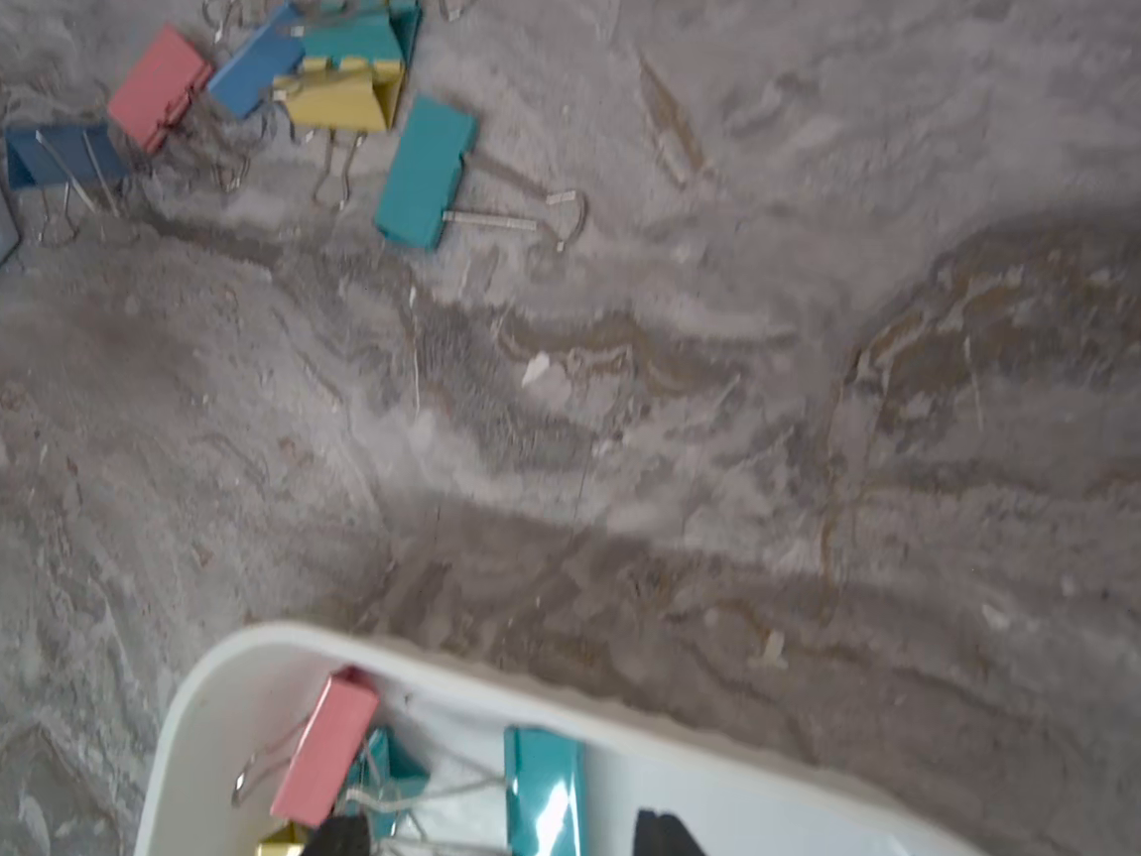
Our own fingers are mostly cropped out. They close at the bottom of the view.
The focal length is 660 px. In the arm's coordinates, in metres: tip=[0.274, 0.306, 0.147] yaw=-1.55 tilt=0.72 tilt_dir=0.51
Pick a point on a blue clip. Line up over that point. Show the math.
Blue clip: at (540, 757)
Going straight down, the gripper lands at: (664, 699)
Offset right in the image ~ -0.035 m
Offset up in the image ~ -0.015 m
Image right, in the arm's axes = (cos(yaw), sin(yaw)) = (cos(-1.55), sin(-1.55)) = (0.021, -1.000)
Image up, in the arm's axes = (-sin(yaw), cos(yaw)) = (1.000, 0.021)
Move = offset right * image right + offset up * image up = -0.035 * (0.021, -1.000) + (-0.015) * (1.000, 0.021) = (-0.016, 0.035) m
Target = tip + move = (0.274, 0.306) + (-0.016, 0.035) = (0.258, 0.341) m
Length of the move = sqrt((-0.016)**2 + 0.035**2) = 0.038 m
Lined up to begin with (within 0.02 m)? 0.038 >= 0.02, so no
